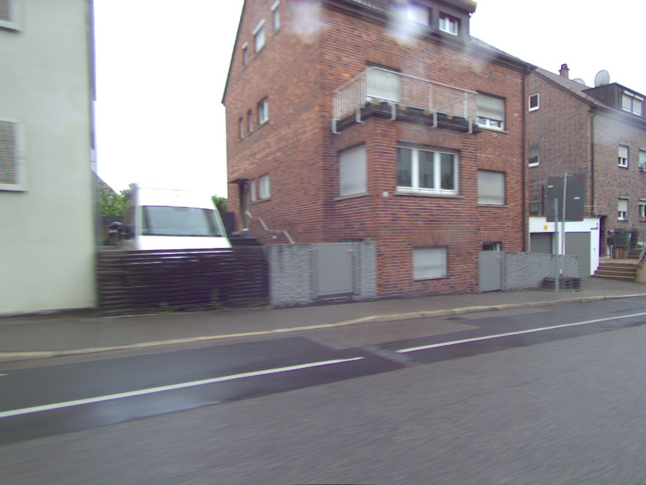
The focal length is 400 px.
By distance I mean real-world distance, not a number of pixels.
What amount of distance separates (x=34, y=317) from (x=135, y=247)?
2.00m

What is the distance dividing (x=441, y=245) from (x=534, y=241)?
856 cm

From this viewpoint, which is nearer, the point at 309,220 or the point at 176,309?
the point at 176,309

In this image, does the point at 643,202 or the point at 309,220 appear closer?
the point at 309,220

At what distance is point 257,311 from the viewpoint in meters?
8.31

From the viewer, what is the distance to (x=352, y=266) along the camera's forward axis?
32.5 ft

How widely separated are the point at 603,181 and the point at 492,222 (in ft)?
33.3

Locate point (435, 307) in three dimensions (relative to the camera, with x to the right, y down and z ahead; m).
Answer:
(2.54, 1.42, 8.92)

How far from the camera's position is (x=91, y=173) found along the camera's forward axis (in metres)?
7.88

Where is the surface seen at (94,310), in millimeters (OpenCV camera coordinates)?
(-4022, 1147, 7130)

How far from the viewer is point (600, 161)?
20.7 meters

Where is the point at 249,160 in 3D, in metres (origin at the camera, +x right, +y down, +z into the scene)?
(-3.08, -3.31, 16.87)

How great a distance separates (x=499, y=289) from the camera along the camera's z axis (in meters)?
12.3

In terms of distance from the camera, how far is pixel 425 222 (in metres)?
11.0

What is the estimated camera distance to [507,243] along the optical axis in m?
16.1

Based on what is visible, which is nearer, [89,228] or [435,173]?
[89,228]

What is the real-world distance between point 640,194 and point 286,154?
73.7 ft

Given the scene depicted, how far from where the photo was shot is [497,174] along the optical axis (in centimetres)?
1590

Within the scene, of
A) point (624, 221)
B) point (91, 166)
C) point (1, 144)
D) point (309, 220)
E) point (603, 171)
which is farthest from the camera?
point (624, 221)

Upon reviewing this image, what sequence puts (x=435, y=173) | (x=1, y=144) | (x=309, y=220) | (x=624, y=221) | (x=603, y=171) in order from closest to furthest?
(x=1, y=144), (x=435, y=173), (x=309, y=220), (x=603, y=171), (x=624, y=221)

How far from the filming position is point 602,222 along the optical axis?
20753 millimetres

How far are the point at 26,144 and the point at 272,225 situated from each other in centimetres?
852

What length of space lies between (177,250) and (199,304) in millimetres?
1131
